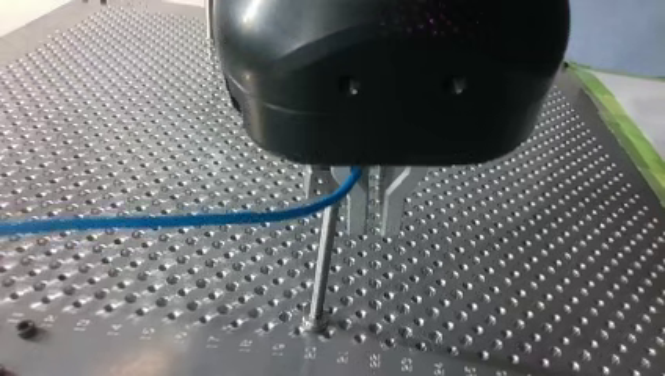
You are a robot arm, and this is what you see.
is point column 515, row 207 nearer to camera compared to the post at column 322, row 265 No.
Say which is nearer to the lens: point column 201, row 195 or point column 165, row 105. Point column 201, row 195.
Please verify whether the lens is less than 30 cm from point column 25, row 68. No.
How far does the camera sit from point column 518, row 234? 41.5 cm.
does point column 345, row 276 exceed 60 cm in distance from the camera No.
